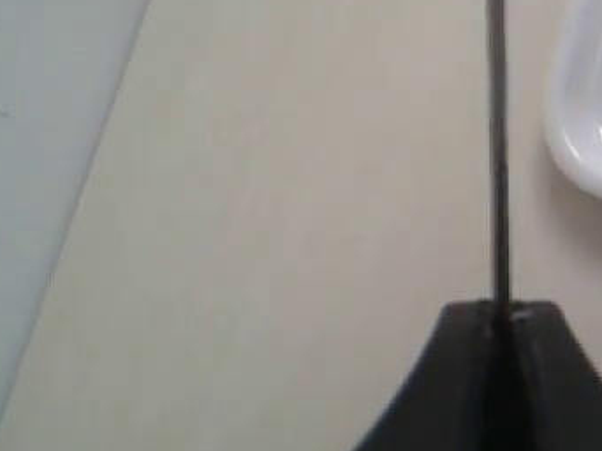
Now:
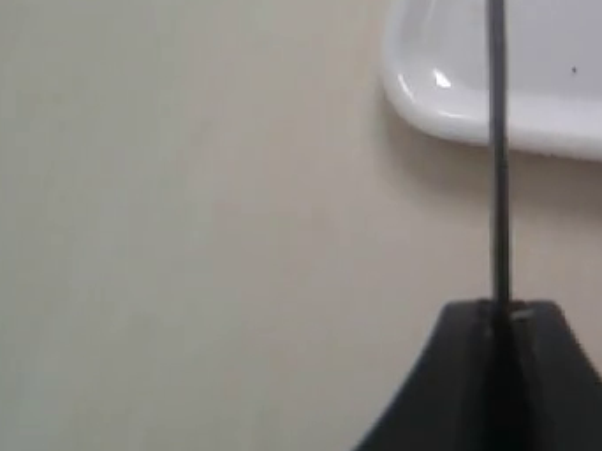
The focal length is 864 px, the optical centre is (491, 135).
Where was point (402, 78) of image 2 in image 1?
[564, 130]
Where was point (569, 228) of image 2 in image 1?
out of view
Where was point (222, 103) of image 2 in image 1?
[389, 141]
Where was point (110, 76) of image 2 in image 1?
[287, 106]
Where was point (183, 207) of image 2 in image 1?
[352, 242]
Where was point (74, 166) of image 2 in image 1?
[255, 192]
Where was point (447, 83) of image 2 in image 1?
out of view
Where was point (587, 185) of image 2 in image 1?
out of view
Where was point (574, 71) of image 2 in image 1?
out of view
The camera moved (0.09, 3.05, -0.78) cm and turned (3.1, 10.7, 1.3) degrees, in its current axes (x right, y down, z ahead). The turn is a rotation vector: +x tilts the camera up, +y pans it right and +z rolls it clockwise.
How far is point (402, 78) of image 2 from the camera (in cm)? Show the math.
Match in image 1: (564, 130)
Lens distortion: small
Corrected for the turn = (564, 130) rotated by (-3.1, -10.7, -1.3) degrees = (403, 177)
Shift in y = 177 − 78 = 99 px
Pixels from centre = 177 − 135 = 42 px
Depth = (focal length × move down − pixels from centre × move ahead) / shift = (864 × 3.05 − 42 × (-0.78)) / 99 = (2635.2 − (-32.76)) / 99 = 2667.96 / 99 = 26.9 cm
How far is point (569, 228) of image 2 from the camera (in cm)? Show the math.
Match in image 1: out of view, so can't triangulate
Depth by eye ≈ 23.5 cm
